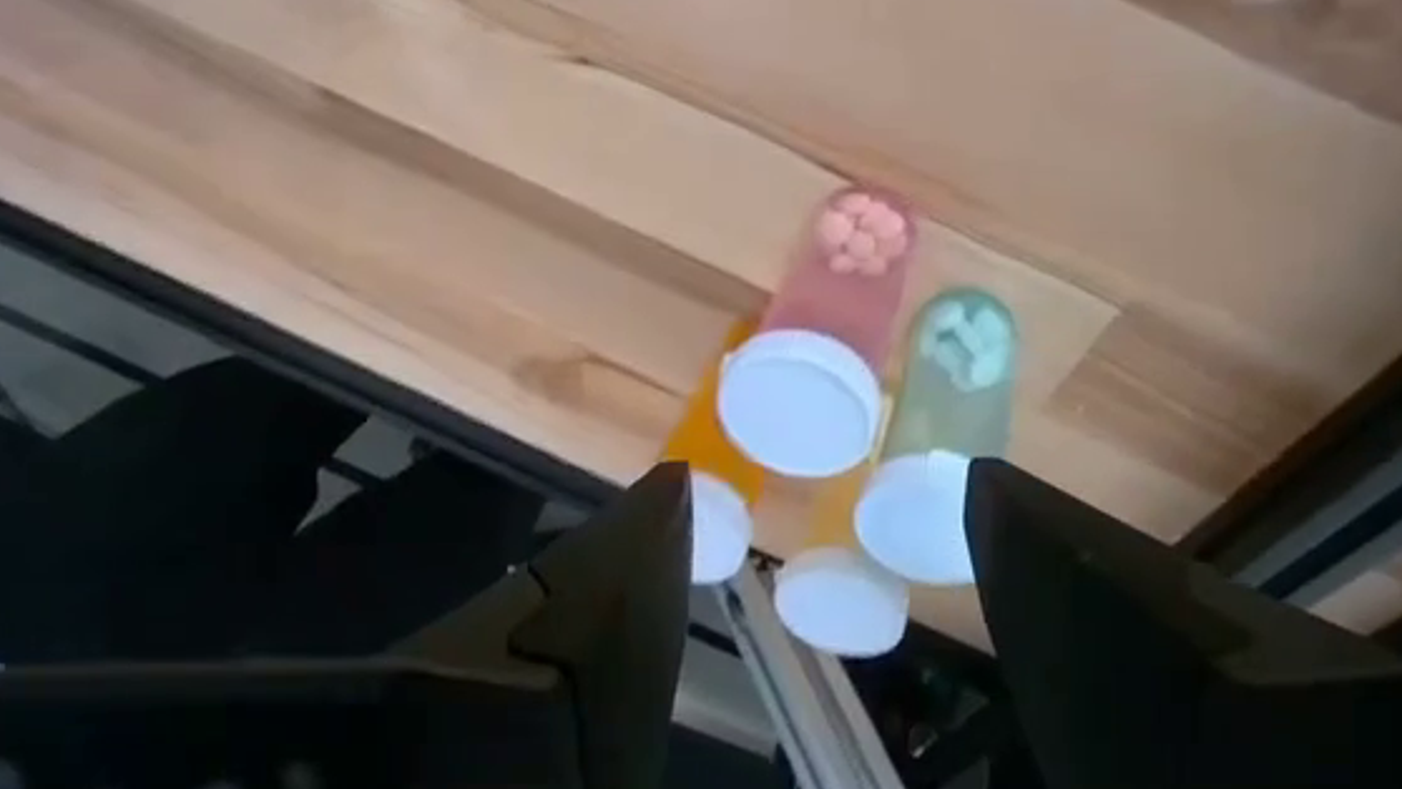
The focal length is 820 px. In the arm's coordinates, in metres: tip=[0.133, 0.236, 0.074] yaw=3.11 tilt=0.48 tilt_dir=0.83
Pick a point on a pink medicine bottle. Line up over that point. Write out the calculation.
Pink medicine bottle: at (802, 388)
Where the gripper would land: (945, 188)
Error right in the picture ≈ -0.012 m
Error up in the picture ≈ -0.005 m
Picture right, in the arm's axes = (cos(yaw), sin(yaw)) = (cos(3.11), sin(3.11)) = (-1.000, 0.032)
Picture up, in the arm's axes = (-sin(yaw), cos(yaw)) = (-0.032, -1.000)
Move = error right * picture right + error up * picture up = -0.012 * (-1.000, 0.032) + (-0.005) * (-0.032, -1.000) = (0.012, 0.005) m
New position = tip + move = (0.133, 0.236) + (0.012, 0.005) = (0.145, 0.241) m
Length of the move = sqrt(0.012^2 + 0.005^2) = 0.013 m
Lined up to begin with (within 0.02 m)? 0.013 < 0.02, so yes
